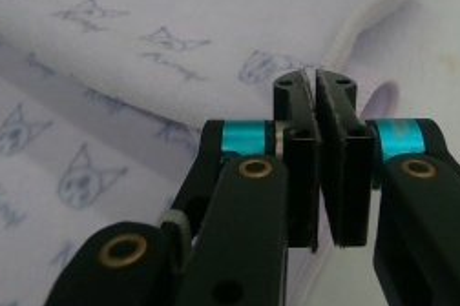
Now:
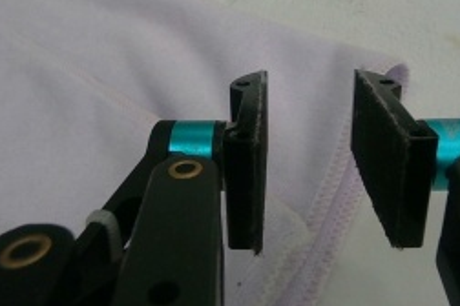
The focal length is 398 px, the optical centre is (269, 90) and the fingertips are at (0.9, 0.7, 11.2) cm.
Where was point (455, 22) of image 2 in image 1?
[452, 39]
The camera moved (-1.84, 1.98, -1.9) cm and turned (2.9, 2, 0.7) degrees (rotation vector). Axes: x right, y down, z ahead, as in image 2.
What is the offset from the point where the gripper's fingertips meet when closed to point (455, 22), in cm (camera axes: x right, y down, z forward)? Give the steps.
In image 1: (452, 39)
Lens distortion: small
With the camera's turn undone = (452, 39) rotated by (-2.9, -2, -0.7) degrees = (434, 58)
Parallax in y = 58 - 22 = 36 px
Pixels from centre = 58 - 90 = -32 px
Depth = (focal length × move down - pixels from centre × move ahead) / parallax = (398 × 1.98 - (-32) × (-1.9)) / 36 = (788.04 - 60.8) / 36 = 727.24 / 36 = 20.2 cm
Right of the camera = (x - centre x) × depth / focal length = (455 - 269) × 20.2 / 398 = 9.4 cm
Down from the camera = (y - centre y) × depth / focal length = (22 - 90) × 20.2 / 398 = -3.5 cm
From the fingertips = (right, down, depth) - fingertips = (9.4, -3.5, 20.2) - (0.9, 0.7, 11.2) = (8.5, -4.2, 9.0) cm
Between the fingers? no
